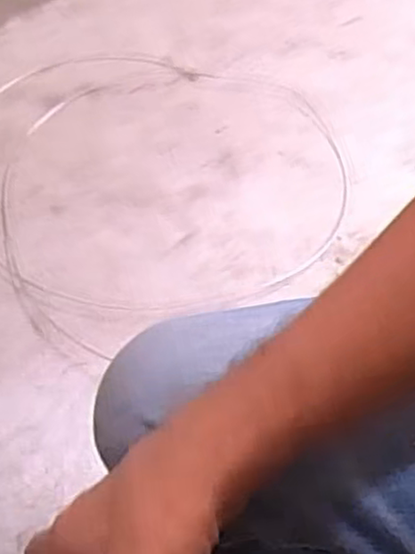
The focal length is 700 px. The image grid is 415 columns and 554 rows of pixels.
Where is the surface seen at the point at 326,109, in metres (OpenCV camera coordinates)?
(0.173, -0.243, 1.024)

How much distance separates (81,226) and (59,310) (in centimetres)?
12.7

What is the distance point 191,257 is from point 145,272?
6.0 centimetres

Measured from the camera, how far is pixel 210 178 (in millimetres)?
915

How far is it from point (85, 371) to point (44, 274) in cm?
13.4

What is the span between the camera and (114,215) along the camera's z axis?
860 millimetres

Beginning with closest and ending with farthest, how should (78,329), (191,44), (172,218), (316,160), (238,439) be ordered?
(238,439)
(78,329)
(172,218)
(316,160)
(191,44)

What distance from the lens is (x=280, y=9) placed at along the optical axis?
119.0 cm

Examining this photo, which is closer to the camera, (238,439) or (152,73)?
(238,439)

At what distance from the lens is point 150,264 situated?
0.815 m

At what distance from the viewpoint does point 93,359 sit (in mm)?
735

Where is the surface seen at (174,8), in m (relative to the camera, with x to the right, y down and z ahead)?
(-0.054, -0.433, 1.129)

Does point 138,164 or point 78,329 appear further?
point 138,164

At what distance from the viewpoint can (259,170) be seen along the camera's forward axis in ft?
3.060

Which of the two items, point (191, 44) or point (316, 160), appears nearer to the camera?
point (316, 160)

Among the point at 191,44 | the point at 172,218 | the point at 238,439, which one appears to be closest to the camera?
the point at 238,439

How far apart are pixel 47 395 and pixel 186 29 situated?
0.656 m

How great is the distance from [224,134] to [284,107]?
0.108m

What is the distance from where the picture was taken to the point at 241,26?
44.10 inches

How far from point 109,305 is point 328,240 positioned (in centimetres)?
28.5

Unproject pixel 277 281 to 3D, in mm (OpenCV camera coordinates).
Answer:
(81, 6, 820)

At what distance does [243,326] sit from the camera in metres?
0.426

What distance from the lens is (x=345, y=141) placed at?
0.988 meters
